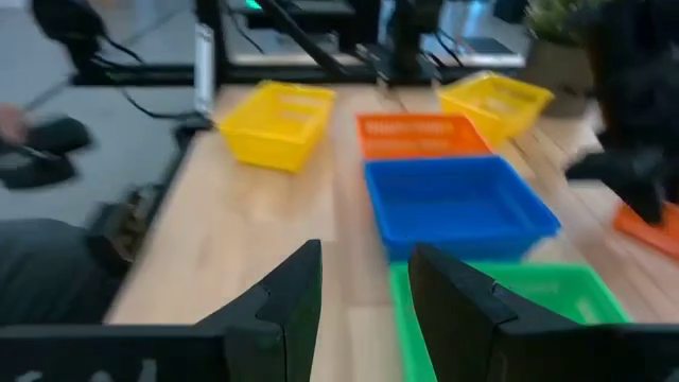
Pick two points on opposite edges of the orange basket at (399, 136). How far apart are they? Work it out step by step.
Actual size ≈ 14.9 cm
Opposite edges: (360, 137), (477, 132)
Size in the image = √((477 - 360)² + (137 - 132)²) = 117 px
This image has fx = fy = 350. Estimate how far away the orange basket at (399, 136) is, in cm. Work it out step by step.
Depth = focal length · actual size / size in the image = 350 · 14.9 / 117 = 44.6 cm
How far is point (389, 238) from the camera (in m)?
0.276
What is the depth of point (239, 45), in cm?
68.2
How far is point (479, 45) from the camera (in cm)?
347.5
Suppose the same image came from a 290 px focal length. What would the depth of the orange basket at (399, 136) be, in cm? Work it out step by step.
Depth = focal length · actual size / size in the image = 290 · 14.9 / 117 = 36.9 cm
